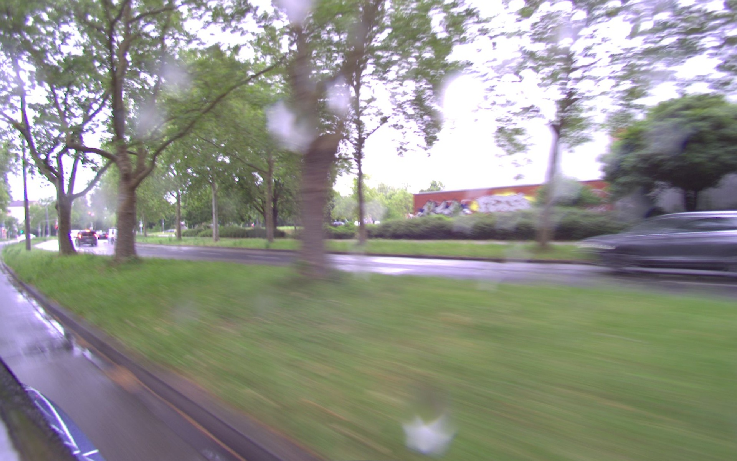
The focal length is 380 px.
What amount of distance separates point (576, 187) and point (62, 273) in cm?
2910

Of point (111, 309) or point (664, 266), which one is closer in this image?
point (111, 309)

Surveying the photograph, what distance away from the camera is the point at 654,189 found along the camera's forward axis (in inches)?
800

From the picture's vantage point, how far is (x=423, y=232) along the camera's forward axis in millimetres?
28691

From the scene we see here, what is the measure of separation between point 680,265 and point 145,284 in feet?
48.8

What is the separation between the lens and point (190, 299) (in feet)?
28.5

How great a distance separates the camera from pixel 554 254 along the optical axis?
16232 mm

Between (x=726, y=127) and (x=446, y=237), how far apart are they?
50.2 ft

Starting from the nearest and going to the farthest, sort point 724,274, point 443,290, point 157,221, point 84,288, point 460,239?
point 443,290 → point 724,274 → point 84,288 → point 460,239 → point 157,221

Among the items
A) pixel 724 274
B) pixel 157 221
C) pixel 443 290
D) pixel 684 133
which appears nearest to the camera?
pixel 443 290

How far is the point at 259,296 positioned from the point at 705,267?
10.6 m

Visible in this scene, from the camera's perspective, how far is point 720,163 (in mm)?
17403

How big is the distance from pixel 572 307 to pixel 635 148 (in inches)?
797

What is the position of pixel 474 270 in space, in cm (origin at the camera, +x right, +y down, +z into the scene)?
(436, 158, 1498)

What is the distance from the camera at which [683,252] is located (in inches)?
375

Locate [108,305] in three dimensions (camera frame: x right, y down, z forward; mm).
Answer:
(-5610, 1631, 8436)

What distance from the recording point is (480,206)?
1275 inches

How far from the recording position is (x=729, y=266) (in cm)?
898

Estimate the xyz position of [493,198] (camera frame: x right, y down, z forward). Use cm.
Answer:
(1080, -246, 3176)

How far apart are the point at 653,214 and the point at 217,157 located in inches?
1255

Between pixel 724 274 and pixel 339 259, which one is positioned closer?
pixel 724 274

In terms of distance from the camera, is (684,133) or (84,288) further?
(684,133)

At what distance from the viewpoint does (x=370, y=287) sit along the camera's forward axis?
8518 millimetres
